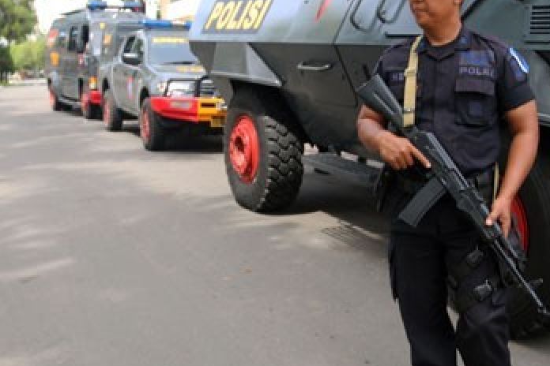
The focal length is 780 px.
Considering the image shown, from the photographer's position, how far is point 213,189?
311 inches

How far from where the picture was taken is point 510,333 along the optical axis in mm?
3630

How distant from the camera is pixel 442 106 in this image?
258 cm

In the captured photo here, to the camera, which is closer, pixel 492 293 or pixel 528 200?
pixel 492 293

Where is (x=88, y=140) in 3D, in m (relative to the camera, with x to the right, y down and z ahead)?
(-2.90, -0.67, 12.49)

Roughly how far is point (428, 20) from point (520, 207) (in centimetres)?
129

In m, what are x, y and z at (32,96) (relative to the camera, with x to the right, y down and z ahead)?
(-8.36, -3.01, 27.94)

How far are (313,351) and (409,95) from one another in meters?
1.60

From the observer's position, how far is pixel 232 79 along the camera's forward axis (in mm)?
6590

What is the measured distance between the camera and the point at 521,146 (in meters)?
2.56

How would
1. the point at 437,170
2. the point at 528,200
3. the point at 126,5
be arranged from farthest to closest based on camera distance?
the point at 126,5 → the point at 528,200 → the point at 437,170

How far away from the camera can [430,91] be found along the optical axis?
2.59m

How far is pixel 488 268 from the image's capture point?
2.62 meters

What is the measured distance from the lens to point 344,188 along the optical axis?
25.5 feet

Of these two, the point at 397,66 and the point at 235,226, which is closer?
the point at 397,66

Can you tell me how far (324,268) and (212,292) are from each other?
0.81m

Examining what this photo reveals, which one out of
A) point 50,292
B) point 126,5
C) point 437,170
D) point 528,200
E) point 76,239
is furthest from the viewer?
point 126,5

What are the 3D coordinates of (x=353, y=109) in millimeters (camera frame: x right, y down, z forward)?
(510, -479, 5032)

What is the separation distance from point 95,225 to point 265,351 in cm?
303

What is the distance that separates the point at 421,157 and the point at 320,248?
121 inches

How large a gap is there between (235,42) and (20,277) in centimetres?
255

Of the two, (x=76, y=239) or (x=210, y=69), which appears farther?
(x=210, y=69)

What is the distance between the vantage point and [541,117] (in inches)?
127
